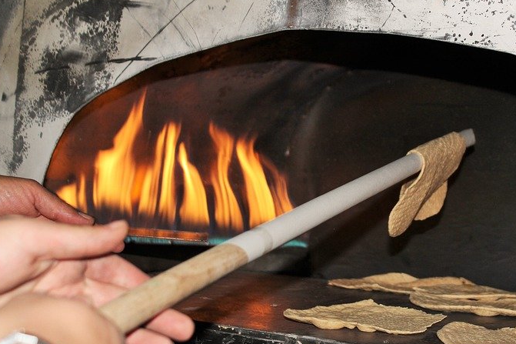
What would you say the width of the wooden peel handle at (255, 243) is?
[A] 27 mm [B] 67 mm [C] 43 mm
[A] 27 mm
From the camera, how far is the wooden peel handle at (255, 243)?
[A] 1826 mm [B] 945 mm
[B] 945 mm
